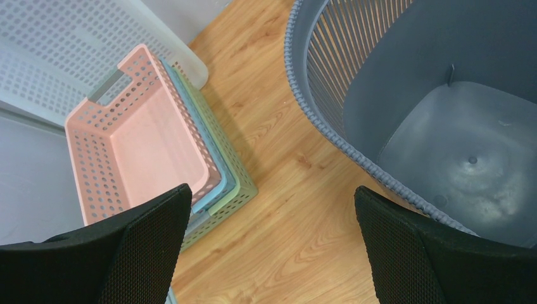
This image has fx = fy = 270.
**Question:** Does reaching the cut-off grey bin seen at (413, 71) mean moving the hand left or right?
**Answer:** right

**Question:** Estimate the straight-line distance from the gripper tips to the pink basket seen at (138, 149).
**Answer:** 43.5 centimeters

**Question:** What depth would a depth sensor at the camera report for the cut-off grey bin seen at (413, 71)?
**Answer:** 32.1 centimeters

